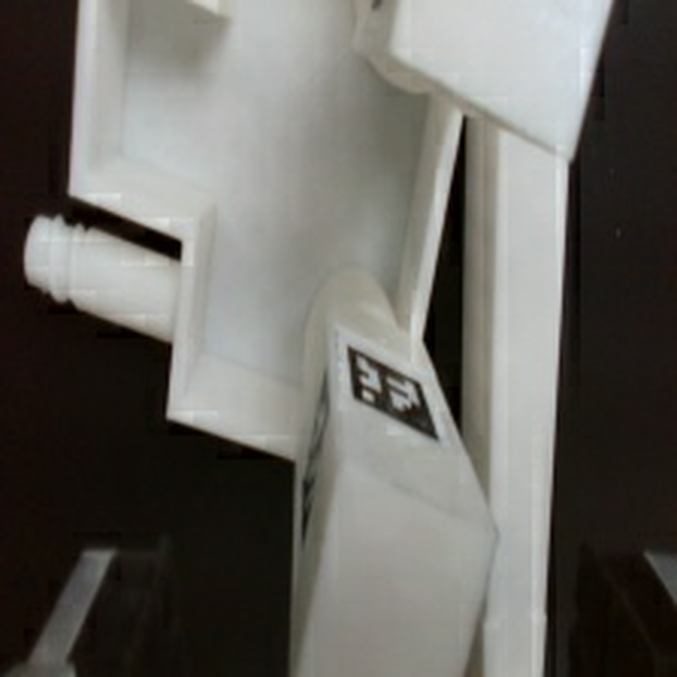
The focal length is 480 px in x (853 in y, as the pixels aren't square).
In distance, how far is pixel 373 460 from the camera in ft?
0.28

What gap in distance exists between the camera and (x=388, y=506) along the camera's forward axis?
0.08m

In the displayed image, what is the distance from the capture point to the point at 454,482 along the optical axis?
9.3 centimetres

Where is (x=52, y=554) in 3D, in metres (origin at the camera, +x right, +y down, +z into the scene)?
(-0.109, 0.047, 0.180)

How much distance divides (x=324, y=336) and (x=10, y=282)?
4.47 inches

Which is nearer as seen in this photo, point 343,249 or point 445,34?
point 445,34

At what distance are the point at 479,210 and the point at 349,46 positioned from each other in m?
0.05

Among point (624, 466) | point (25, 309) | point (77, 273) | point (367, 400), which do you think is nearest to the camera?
point (367, 400)

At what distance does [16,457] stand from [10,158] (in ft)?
0.20

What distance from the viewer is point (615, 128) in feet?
0.55

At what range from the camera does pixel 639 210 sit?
173 mm

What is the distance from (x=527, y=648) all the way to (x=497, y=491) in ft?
0.12

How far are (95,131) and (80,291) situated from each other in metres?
0.03

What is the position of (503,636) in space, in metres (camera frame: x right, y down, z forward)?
(0.055, 0.059, 0.166)

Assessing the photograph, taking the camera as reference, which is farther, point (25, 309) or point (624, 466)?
point (624, 466)

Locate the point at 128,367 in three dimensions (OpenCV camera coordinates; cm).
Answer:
(-7.6, 0.7, 16.9)

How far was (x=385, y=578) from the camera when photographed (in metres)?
0.09

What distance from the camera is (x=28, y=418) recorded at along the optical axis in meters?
0.17

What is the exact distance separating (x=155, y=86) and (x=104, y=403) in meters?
0.07

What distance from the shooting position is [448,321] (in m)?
0.18

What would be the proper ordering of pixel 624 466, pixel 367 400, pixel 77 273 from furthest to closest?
pixel 624 466
pixel 77 273
pixel 367 400

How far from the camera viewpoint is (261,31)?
150 mm

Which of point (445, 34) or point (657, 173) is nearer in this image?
point (445, 34)
